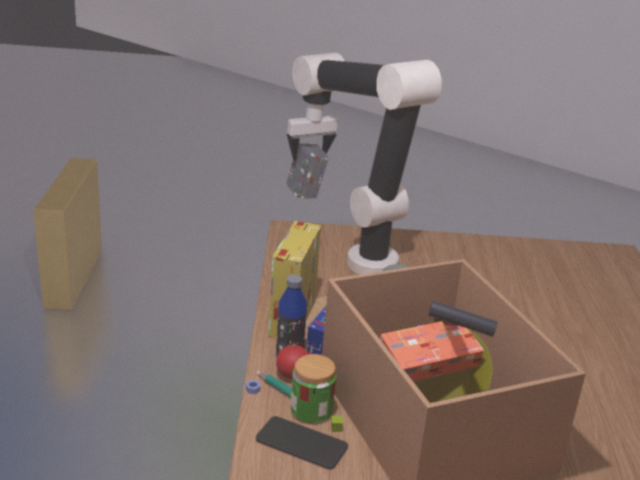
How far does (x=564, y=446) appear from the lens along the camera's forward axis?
4.971 feet

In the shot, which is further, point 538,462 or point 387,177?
point 387,177

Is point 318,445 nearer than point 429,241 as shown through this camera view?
Yes

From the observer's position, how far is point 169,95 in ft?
17.476

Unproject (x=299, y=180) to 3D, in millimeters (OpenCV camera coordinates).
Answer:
(-55, -160, 2333)

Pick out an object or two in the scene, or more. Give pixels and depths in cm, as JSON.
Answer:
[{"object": "bottle", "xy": [291, 315], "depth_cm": 172.6}]

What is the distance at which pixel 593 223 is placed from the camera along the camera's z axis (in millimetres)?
4124

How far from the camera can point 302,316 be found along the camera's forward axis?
5.698 ft

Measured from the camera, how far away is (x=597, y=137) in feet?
14.875

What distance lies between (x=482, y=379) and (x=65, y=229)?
1.901 meters

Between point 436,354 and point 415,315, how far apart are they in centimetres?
24.8

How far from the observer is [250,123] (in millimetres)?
4995

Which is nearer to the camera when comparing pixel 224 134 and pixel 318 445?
pixel 318 445

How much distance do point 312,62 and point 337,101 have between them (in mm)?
3305

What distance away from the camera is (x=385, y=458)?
1.509 m

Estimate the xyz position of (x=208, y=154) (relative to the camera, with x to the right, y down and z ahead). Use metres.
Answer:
(-0.586, -0.449, 4.550)

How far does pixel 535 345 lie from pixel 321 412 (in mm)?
409

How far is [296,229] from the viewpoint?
1877mm
